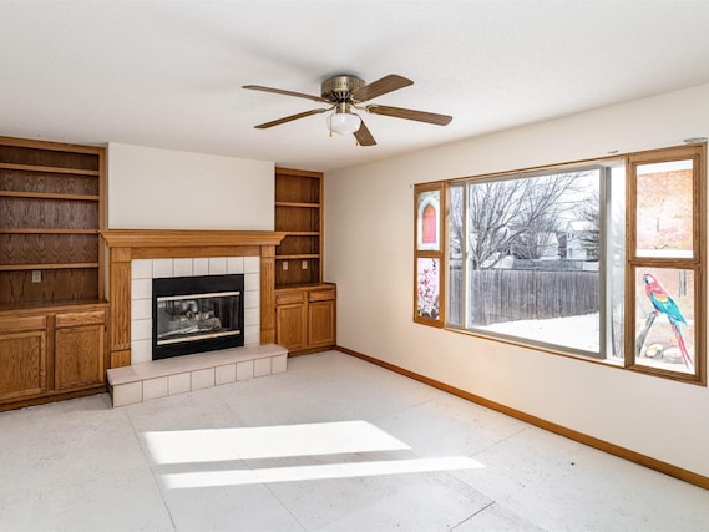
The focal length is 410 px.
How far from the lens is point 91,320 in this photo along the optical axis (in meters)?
4.03

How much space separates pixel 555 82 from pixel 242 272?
12.2 ft

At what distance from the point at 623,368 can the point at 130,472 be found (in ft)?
11.4

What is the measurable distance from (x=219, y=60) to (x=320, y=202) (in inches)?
151

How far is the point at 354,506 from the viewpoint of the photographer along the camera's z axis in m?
2.40

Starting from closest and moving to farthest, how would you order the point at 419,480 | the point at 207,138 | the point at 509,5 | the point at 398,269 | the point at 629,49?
the point at 509,5
the point at 629,49
the point at 419,480
the point at 207,138
the point at 398,269

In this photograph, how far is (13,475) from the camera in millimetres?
2630

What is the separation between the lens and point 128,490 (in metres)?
2.51

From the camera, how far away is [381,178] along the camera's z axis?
507 cm

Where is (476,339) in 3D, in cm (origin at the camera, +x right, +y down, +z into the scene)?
(117, 71, 401)

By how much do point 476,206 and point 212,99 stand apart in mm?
2573

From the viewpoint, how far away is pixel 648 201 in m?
2.92

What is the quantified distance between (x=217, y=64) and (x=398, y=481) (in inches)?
108

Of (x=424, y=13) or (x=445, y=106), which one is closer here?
(x=424, y=13)

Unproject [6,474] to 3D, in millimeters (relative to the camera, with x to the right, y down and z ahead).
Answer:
(-2265, 1356, 2642)

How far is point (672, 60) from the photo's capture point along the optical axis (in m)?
2.30

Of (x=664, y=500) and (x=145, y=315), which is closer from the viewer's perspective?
(x=664, y=500)

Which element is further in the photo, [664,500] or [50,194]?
[50,194]

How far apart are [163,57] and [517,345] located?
11.2 ft

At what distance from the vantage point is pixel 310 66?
7.68ft

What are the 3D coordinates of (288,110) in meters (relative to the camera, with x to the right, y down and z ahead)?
(-0.51, -1.20, 3.17)

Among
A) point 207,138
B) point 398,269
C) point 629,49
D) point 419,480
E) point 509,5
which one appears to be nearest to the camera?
point 509,5

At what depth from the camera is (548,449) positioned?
3.12 metres
